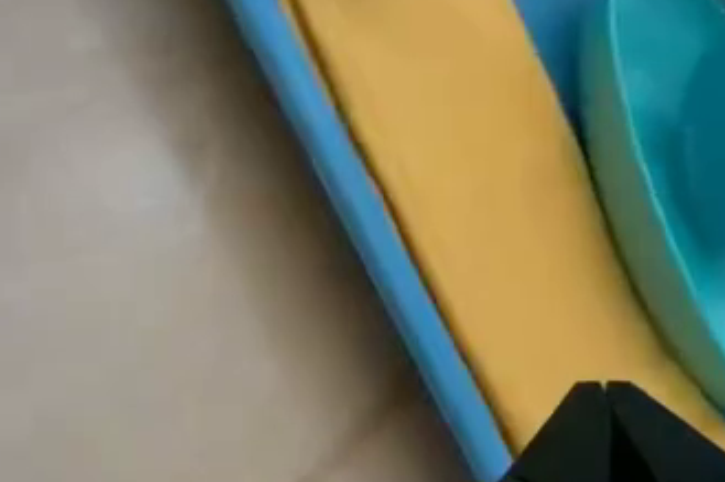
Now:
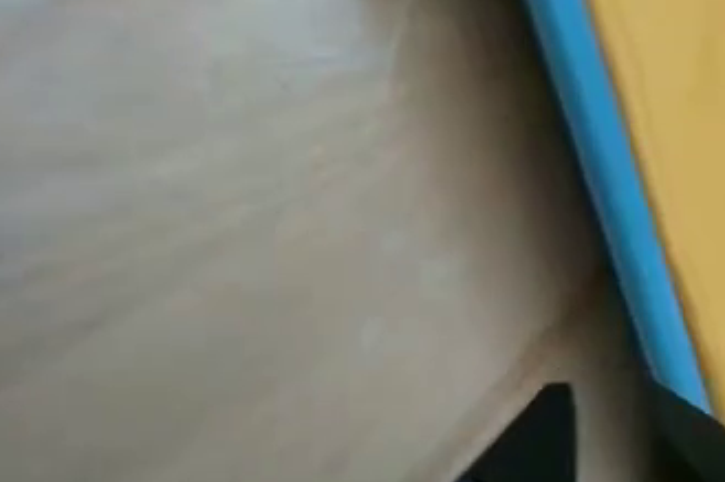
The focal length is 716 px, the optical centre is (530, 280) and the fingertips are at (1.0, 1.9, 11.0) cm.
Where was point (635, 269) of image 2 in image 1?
[428, 349]
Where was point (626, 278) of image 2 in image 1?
[422, 359]
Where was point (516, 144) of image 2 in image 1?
[323, 262]
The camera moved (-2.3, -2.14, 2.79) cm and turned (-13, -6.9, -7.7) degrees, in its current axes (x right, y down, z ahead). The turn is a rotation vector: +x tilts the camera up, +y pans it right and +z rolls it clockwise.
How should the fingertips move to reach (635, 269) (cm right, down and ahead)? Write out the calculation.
In image 1: (428, 349)
Lens distortion: small
Corrected for the turn = (428, 349) rotated by (13, 6.9, 7.7) degrees = (517, 178)
Parallax in x = 517 - 635 = -118 px
Pixels from centre = 517 - 530 = -13 px
Depth = (focal length × move right - pixels from centre × move ahead) / parallax = (716 × (-2.3) - (-13) × 2.79) / (-118) = (-1646.8 - (-36.27)) / (-118) = -1610.53 / (-118) = 13.6 cm
Right of the camera = (x - centre x) × depth / focal length = (635 - 530) × 13.6 / 716 = 2.0 cm
Down from the camera = (y - centre y) × depth / focal length = (269 - 280) × 13.6 / 716 = -0.2 cm
From the fingertips = (right, down, depth) - fingertips = (2.0, -0.2, 13.6) - (1.0, 1.9, 11.0) = (1.0, -2.1, 2.6) cm
Between the fingers? no
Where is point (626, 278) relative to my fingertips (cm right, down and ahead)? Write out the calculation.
In image 1: (422, 359)
Lens distortion: small
Corrected for the turn = (422, 359) rotated by (13, 6.9, 7.7) degrees = (510, 187)
Parallax in x = 510 - 626 = -116 px
Pixels from centre = 510 - 530 = -20 px
Depth = (focal length × move right - pixels from centre × move ahead) / parallax = (716 × (-2.3) - (-20) × 2.79) / (-116) = (-1646.8 - (-55.8)) / (-116) = -1591 / (-116) = 13.7 cm
Right of the camera = (x - centre x) × depth / focal length = (626 - 530) × 13.7 / 716 = 1.8 cm
Down from the camera = (y - centre y) × depth / focal length = (278 - 280) × 13.7 / 716 = 0.0 cm
From the fingertips = (right, down, depth) - fingertips = (1.8, 0.0, 13.7) - (1.0, 1.9, 11.0) = (0.8, -1.9, 2.7) cm
Between the fingers? no
